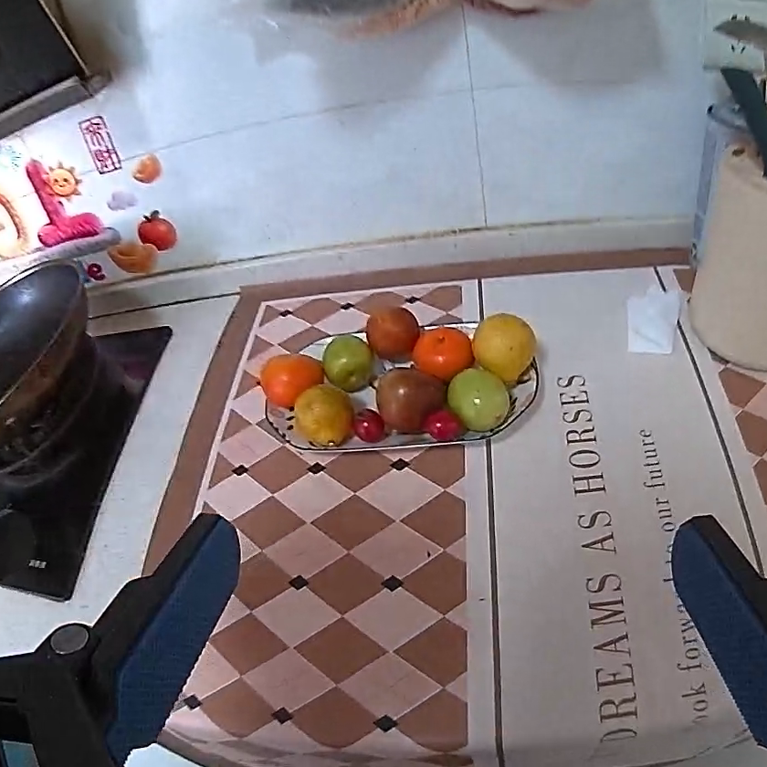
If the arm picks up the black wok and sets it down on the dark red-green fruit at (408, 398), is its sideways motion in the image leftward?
no
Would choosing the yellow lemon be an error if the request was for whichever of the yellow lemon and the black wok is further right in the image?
no
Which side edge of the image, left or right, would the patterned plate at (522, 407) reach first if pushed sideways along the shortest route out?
right
